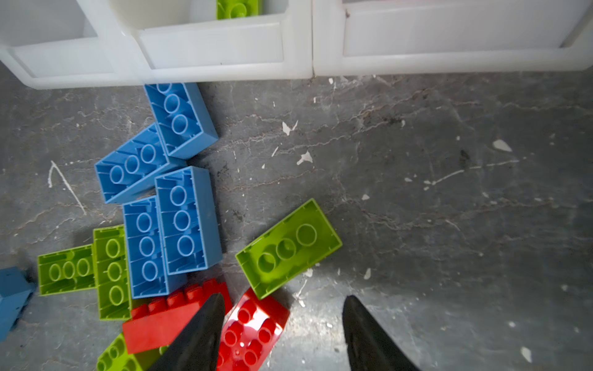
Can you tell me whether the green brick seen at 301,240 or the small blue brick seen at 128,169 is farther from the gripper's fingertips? the small blue brick
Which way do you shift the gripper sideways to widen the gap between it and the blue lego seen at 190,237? right
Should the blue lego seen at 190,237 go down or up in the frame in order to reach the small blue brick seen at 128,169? up
